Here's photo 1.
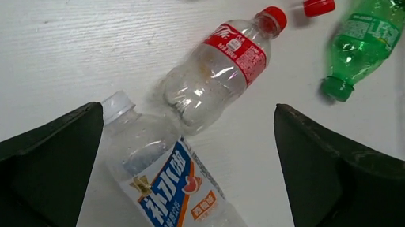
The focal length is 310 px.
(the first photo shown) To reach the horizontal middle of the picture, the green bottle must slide left.
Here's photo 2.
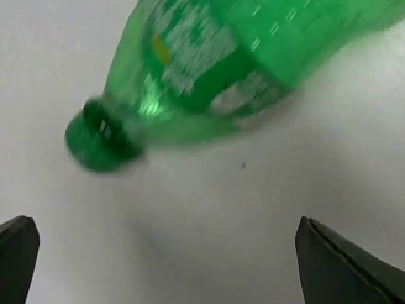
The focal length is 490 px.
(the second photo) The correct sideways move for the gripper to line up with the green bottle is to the right.
